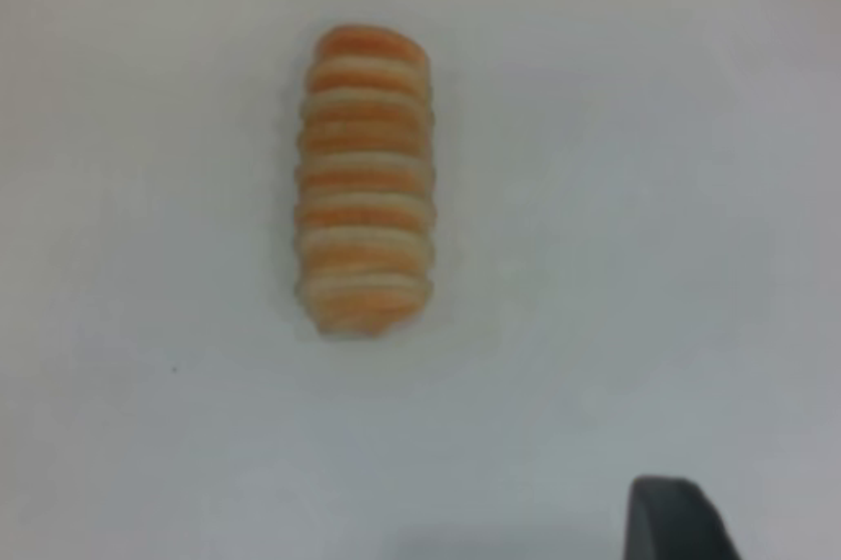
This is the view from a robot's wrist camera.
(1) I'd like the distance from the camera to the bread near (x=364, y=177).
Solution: I'd say 435 millimetres.
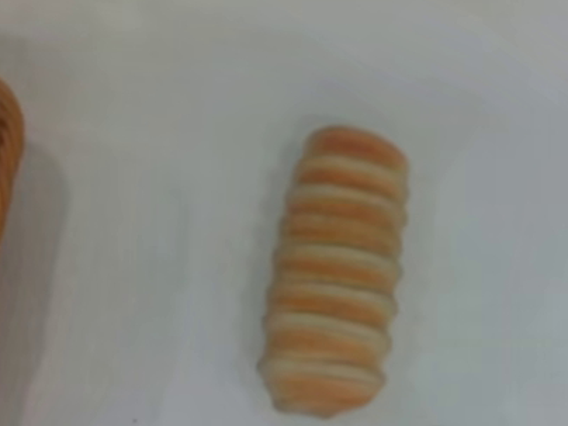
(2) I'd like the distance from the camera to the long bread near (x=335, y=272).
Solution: I'd say 398 millimetres.
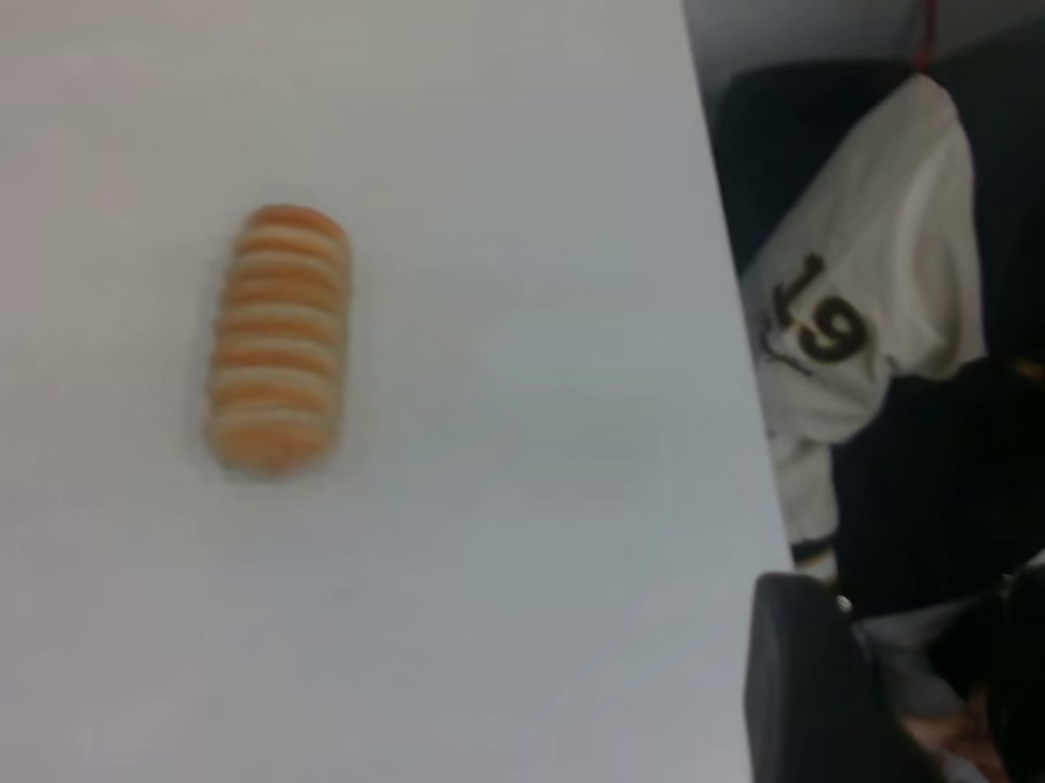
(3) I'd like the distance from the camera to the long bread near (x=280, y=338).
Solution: I'd say 470 millimetres.
